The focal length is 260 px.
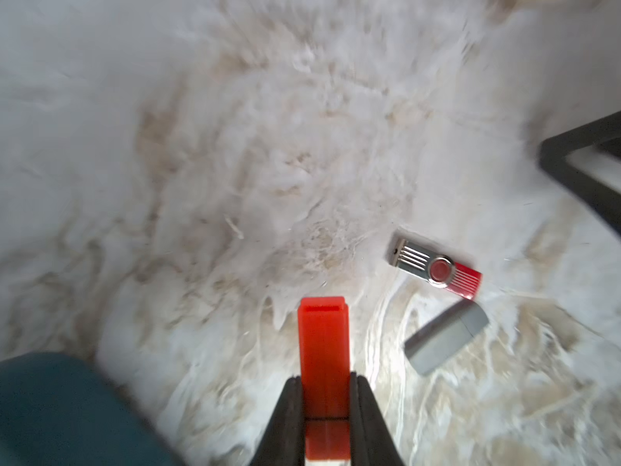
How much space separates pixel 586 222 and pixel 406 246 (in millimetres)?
116

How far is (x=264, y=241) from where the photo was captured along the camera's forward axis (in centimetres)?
16.7

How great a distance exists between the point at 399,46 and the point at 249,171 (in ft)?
0.384

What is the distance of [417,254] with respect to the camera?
159 mm

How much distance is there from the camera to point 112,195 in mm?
172

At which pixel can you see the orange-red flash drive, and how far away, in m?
[323,334], 0.085 m

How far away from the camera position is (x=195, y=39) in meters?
0.167

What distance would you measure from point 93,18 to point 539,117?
279 mm

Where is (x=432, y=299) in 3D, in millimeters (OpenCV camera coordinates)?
(78, 40, 160)

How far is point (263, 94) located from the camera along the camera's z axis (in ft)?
0.542

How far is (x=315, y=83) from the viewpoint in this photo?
0.163 m

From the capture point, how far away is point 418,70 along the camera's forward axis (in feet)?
0.522

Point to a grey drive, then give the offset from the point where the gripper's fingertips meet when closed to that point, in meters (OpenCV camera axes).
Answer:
(446,336), offset (0.080, 0.009, 0.066)

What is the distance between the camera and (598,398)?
6.12 inches

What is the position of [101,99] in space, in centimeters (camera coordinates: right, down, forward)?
(-12.7, -7.7, 17.1)

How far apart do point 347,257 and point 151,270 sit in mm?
123

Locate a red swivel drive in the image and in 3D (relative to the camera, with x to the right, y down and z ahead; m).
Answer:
(436,269), at (0.079, 0.021, 0.158)
